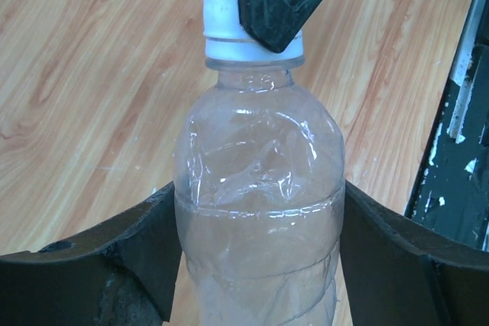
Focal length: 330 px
Prompt: If pixel rows were numbered from the bottom of the photo upward, which of the white cap @ <232, 46> or the bottle @ <261, 147> would sit on a higher-numbered row?
Response: the white cap

Prompt: Were the photo printed and hung upside down on a wall, which of the white cap @ <232, 46> or the bottle @ <261, 147> would be seen nearer the floor?
Response: the white cap

